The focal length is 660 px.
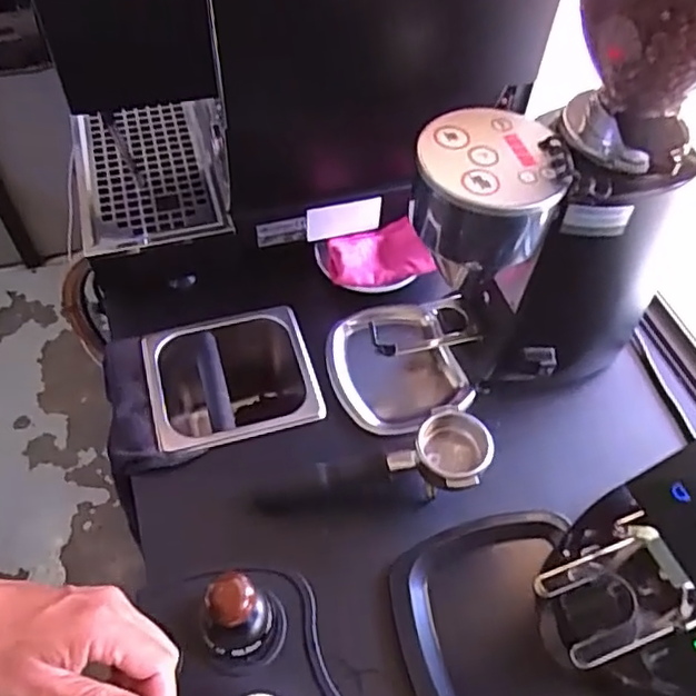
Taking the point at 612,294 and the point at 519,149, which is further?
the point at 612,294

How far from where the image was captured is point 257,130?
694 mm

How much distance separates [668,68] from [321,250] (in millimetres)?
471

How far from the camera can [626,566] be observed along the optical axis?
19.96 inches

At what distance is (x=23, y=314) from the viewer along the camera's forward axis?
6.300 ft

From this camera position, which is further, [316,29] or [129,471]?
[129,471]

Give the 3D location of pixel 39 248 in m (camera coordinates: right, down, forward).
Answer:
(-0.926, -0.299, 1.992)

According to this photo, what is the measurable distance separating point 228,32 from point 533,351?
0.418 m

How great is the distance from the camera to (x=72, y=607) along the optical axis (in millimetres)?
375

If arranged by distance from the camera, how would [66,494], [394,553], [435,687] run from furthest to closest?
[66,494], [394,553], [435,687]

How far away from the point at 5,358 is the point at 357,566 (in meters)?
1.554

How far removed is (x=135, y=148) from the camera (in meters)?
0.698

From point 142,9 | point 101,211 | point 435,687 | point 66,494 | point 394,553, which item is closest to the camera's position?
point 142,9

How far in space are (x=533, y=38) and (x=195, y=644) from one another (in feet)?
2.113

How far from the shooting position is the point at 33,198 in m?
1.828

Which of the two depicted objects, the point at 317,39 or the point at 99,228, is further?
the point at 99,228

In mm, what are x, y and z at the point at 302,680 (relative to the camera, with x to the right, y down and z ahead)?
(-38, 280, 558)

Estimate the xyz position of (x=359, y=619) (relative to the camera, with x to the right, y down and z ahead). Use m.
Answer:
(0.010, 0.244, 0.595)

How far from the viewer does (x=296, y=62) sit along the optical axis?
62.9 cm

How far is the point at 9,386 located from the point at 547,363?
62.09 inches

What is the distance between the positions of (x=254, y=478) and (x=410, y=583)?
0.597ft

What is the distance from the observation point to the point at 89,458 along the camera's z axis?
1690 millimetres

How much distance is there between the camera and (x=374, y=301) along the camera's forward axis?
0.798 metres
